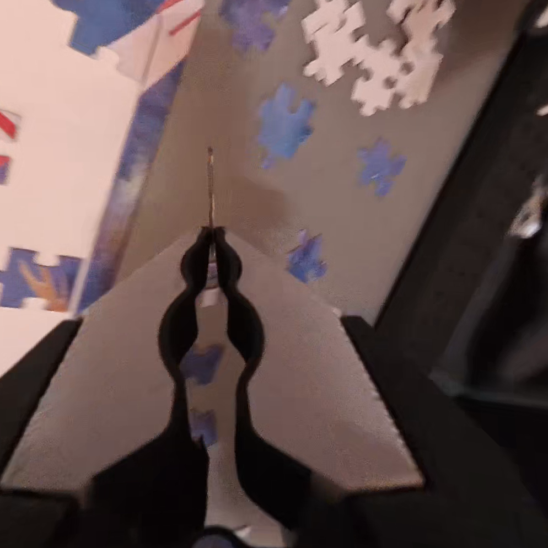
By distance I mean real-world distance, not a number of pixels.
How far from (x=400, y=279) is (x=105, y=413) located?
1.035ft

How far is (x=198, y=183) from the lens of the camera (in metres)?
0.215

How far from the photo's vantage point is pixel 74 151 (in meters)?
0.172

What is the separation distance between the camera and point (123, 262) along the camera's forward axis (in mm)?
206

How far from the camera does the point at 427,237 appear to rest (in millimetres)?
342

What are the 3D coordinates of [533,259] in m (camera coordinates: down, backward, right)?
(-0.013, -0.399, 0.212)

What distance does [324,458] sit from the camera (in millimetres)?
69

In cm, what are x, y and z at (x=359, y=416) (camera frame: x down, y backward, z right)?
(2.4, -7.6, 1.4)

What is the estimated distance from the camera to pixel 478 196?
33.3 cm

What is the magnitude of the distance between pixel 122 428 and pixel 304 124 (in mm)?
204

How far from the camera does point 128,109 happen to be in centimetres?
17.9

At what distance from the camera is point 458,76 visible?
30.2 centimetres

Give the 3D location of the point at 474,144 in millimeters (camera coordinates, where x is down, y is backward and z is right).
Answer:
(-90, -327, 136)

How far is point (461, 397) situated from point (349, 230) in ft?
0.793

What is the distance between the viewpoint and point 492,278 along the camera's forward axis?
1.348 feet
